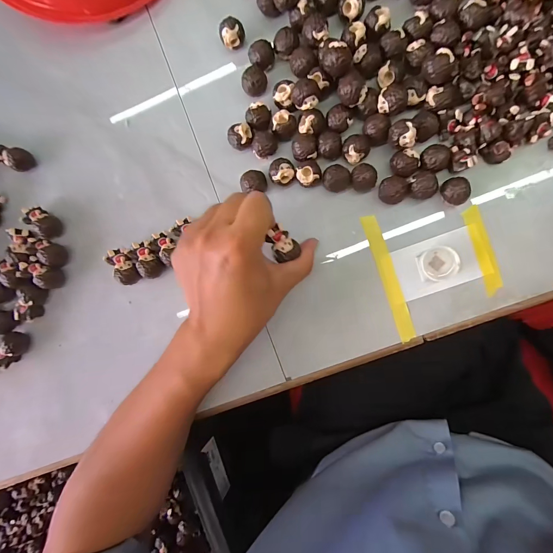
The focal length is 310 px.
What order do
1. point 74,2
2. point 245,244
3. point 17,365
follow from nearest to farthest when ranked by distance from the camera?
1. point 245,244
2. point 74,2
3. point 17,365

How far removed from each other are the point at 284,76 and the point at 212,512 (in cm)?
49.8

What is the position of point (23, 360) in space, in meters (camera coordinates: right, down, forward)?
(-0.288, 0.096, 0.354)

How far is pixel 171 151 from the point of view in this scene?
335 millimetres

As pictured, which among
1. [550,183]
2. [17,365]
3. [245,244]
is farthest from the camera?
[17,365]

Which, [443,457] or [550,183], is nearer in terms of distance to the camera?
[550,183]

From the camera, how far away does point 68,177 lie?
0.342 m

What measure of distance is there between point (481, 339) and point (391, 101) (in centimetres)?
33.0

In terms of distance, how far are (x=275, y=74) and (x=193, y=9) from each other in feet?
0.399

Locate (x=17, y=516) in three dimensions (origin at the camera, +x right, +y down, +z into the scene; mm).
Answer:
(-409, 379, 492)

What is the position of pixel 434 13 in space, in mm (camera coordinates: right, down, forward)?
(143, -238, 282)

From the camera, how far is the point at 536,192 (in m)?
0.285

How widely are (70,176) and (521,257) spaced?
0.465 m

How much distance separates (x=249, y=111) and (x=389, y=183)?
0.495 ft

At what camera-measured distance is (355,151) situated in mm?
287

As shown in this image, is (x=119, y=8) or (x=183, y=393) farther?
(x=119, y=8)

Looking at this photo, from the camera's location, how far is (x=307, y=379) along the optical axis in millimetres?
323

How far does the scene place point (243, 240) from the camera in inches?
8.94

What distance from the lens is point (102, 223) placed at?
0.340 meters

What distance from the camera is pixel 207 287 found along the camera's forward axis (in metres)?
0.247

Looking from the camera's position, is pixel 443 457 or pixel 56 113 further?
pixel 56 113

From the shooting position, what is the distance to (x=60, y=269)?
342 mm

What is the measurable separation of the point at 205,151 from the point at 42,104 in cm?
20.4
